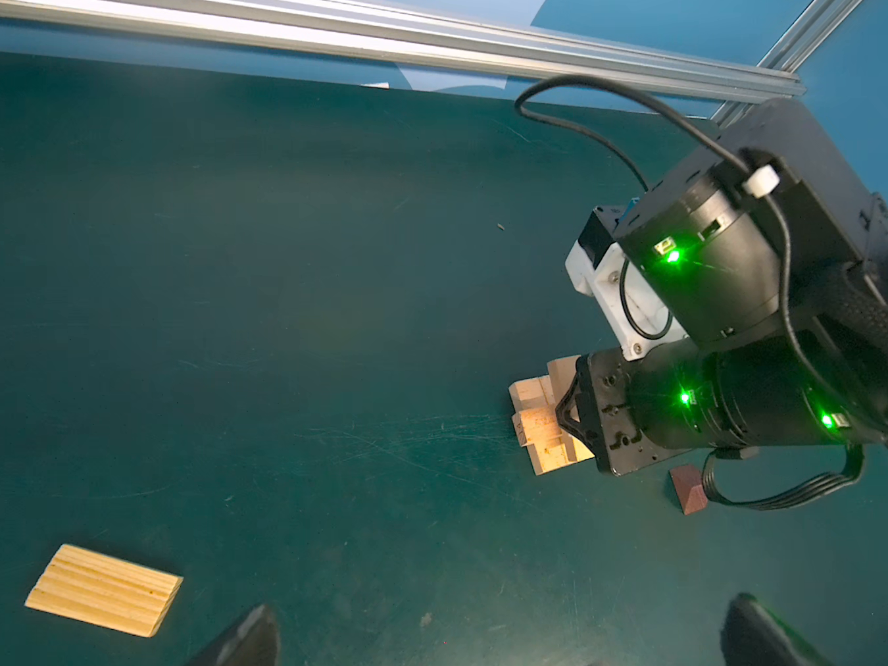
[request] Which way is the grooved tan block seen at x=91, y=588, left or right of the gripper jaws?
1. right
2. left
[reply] 2
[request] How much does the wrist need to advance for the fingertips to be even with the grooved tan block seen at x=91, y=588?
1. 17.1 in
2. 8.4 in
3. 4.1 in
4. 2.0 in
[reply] 3
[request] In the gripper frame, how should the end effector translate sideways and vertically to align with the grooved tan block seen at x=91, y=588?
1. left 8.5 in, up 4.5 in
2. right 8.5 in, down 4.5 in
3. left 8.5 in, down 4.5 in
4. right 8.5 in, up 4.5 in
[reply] 3
